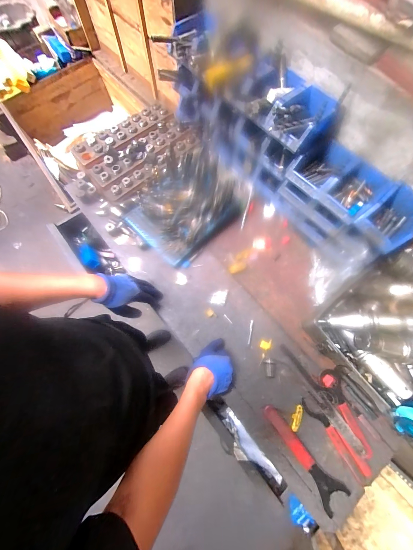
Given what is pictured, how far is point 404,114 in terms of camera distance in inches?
17.43

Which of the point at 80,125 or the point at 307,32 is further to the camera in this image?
the point at 80,125

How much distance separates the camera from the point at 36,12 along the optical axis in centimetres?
136.2

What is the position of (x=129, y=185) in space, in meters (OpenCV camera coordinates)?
(-0.249, -0.290, 0.697)

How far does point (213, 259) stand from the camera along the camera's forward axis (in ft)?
2.131

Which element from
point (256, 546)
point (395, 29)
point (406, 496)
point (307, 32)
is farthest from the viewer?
point (256, 546)

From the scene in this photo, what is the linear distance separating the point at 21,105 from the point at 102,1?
2.149ft

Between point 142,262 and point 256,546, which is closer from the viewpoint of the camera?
point 142,262

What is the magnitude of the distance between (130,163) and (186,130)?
0.222 m

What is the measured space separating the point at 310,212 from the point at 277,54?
377 mm

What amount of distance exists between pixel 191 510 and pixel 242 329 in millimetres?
1206

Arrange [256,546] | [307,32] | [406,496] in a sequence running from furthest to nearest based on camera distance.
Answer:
1. [256,546]
2. [406,496]
3. [307,32]

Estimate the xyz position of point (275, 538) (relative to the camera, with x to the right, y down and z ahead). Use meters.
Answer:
(0.331, 1.265, 1.031)

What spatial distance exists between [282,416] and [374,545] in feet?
2.928

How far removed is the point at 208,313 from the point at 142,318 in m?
0.857

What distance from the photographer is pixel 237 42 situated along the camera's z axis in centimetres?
57.0

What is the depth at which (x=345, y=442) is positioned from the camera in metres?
0.507

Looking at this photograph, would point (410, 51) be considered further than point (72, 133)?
No

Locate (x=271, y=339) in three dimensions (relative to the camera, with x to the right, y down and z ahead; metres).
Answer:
(0.174, 0.173, 0.580)

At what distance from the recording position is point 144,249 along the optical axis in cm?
65.7

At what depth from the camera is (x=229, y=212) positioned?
0.668 meters

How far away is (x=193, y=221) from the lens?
0.639 metres

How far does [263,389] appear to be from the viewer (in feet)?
1.803
